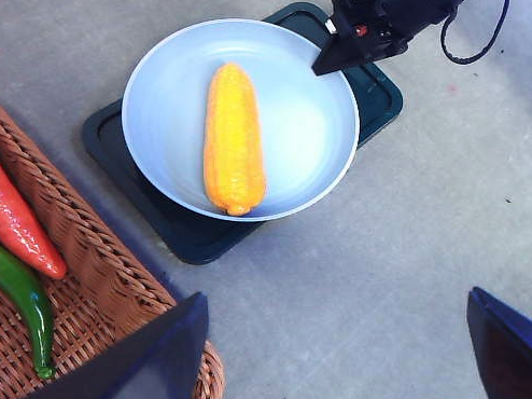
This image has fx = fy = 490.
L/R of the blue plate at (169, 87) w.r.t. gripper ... left
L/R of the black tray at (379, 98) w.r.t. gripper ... right
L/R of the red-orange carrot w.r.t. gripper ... left
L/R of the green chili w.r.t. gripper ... left
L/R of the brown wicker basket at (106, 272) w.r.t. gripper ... left
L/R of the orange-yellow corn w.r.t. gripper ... left
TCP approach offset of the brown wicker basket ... 18.5 centimeters
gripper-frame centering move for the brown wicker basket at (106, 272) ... left: 15.9 centimeters, down: 10.0 centimeters
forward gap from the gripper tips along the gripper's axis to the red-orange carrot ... 20.8 centimeters
